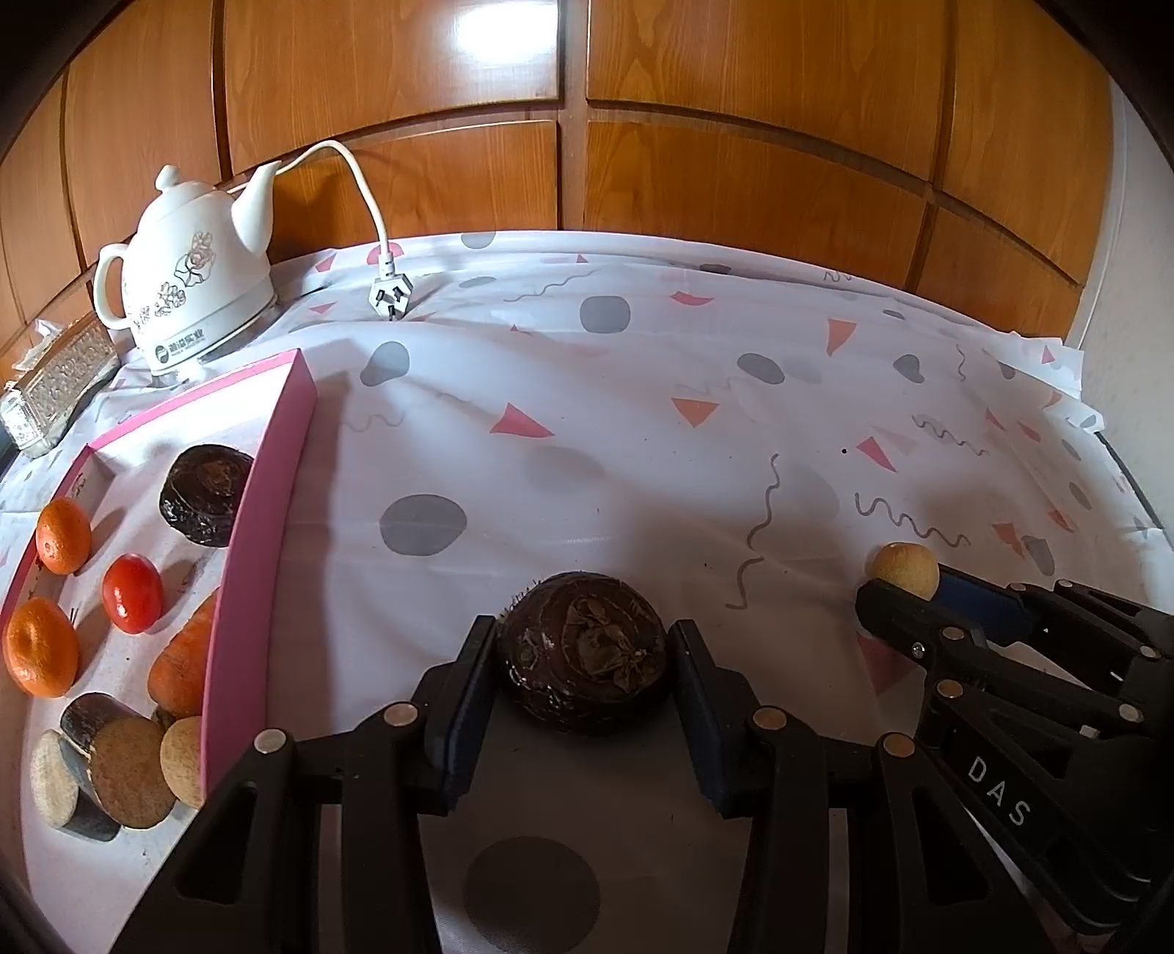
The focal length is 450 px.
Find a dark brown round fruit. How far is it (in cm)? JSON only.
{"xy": [580, 643], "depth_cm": 10.2}
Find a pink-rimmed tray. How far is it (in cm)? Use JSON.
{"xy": [254, 409], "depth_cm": 19.3}
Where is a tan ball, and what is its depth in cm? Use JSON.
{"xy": [902, 564], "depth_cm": 12.6}
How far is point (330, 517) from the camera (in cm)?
14.7
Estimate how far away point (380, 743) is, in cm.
6.8
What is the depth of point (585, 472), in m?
0.17
